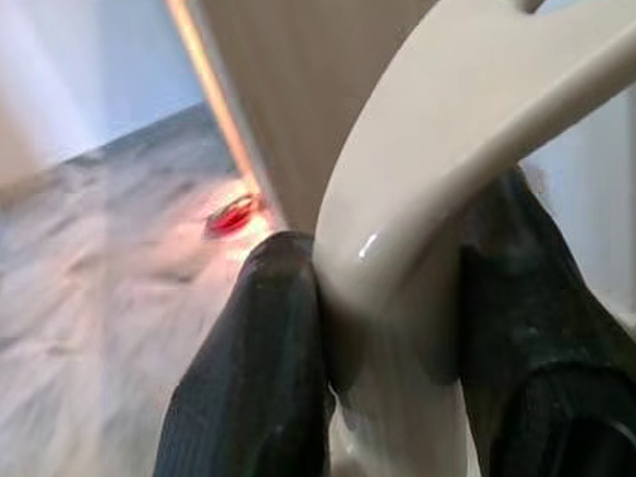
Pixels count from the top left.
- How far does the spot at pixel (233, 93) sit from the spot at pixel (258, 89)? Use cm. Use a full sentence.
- From the spot at pixel (258, 89) to the spot at pixel (233, 93) it is 4.5 centimeters.
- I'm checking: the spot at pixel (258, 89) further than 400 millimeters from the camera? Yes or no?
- yes
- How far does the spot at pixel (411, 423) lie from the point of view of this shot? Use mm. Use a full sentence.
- The spot at pixel (411, 423) appears at a camera distance of 88 millimeters.
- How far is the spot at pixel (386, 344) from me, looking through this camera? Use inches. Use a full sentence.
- The spot at pixel (386, 344) is at a depth of 2.9 inches.
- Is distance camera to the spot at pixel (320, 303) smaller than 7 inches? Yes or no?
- yes
